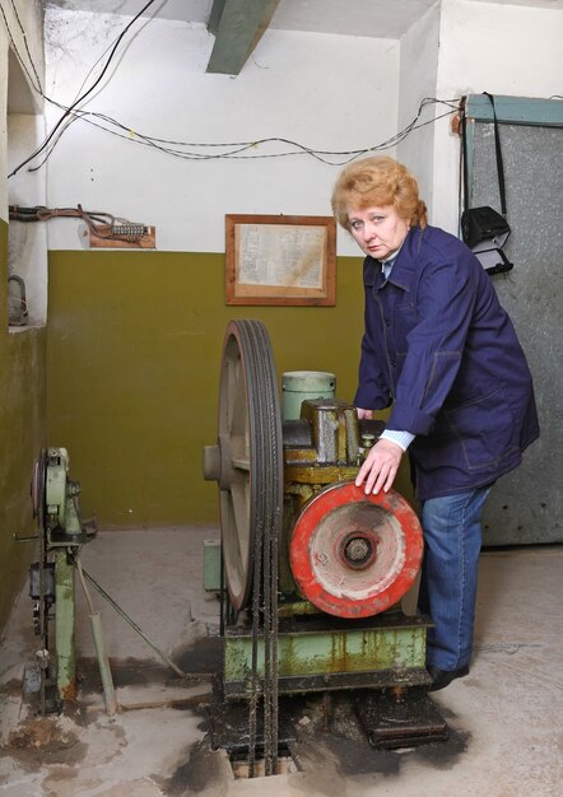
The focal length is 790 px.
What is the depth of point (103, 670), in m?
2.381
